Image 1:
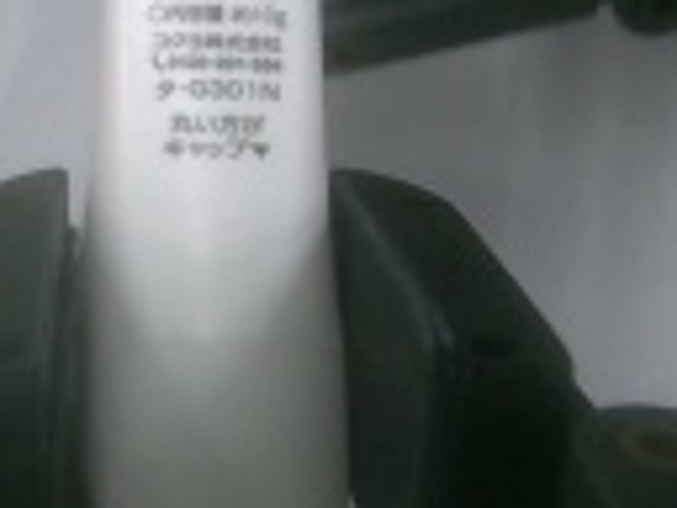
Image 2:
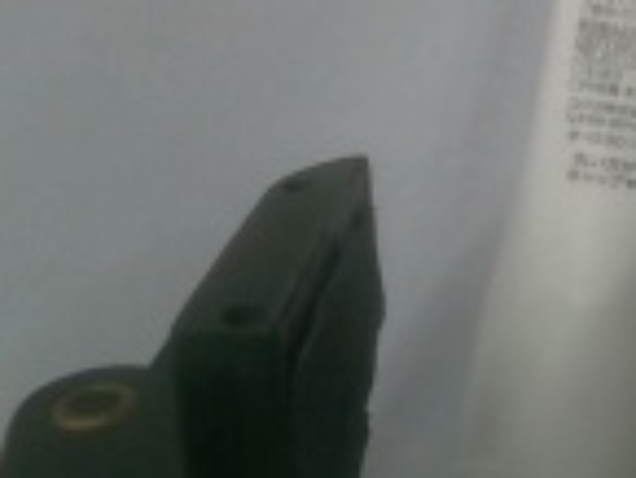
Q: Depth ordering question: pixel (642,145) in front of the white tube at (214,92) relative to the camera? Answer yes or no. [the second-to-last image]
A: No.
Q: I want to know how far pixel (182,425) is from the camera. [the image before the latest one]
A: That's 9.3 centimeters.
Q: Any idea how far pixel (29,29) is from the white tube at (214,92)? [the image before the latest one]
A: 8.0 centimeters or so.
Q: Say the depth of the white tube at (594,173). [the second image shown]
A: That's 12.8 centimeters.
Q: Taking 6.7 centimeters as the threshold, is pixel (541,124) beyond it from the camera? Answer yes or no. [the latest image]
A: Yes.
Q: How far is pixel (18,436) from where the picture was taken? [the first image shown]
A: 7.3 centimeters, roughly.
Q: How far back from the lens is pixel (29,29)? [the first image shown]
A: Pixel (29,29) sits about 16.7 centimeters away.
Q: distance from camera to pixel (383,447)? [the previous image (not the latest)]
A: 8.9 centimeters or so.
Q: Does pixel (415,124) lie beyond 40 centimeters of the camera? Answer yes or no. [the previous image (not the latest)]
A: No.
